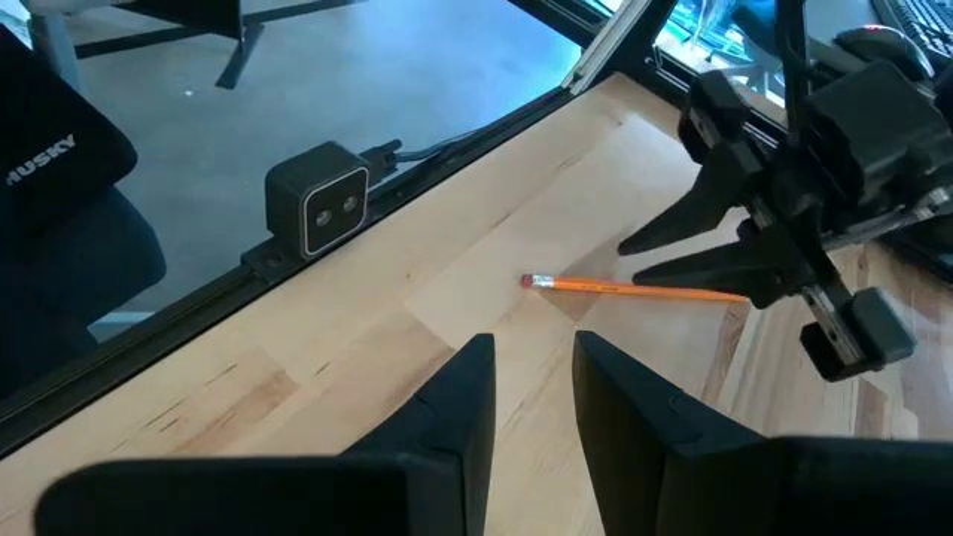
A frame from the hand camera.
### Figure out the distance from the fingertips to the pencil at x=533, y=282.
19.6 cm.

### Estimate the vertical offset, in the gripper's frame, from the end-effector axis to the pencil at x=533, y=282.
Down: 5.8 cm.

